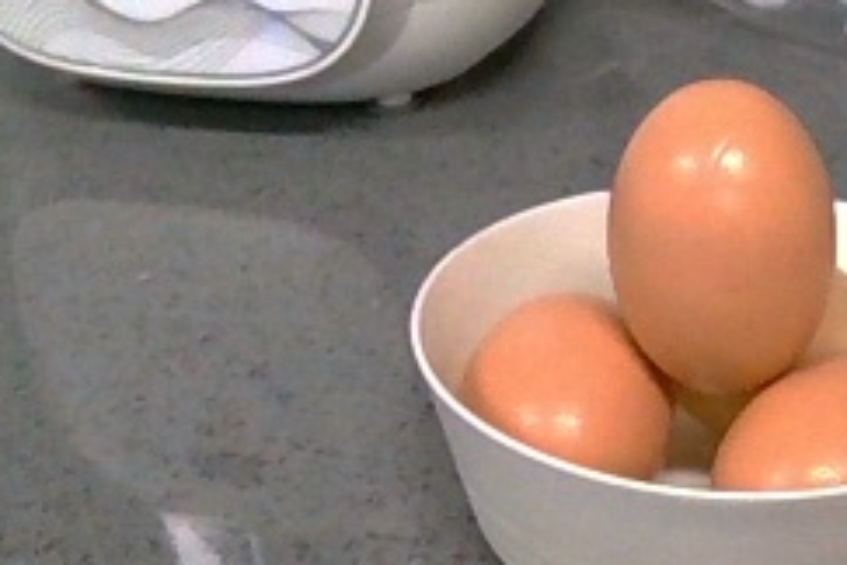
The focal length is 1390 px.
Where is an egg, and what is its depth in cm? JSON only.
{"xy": [723, 197], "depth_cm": 24.4}
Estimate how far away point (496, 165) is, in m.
0.442
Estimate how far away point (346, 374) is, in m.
0.333
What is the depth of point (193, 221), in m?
0.405
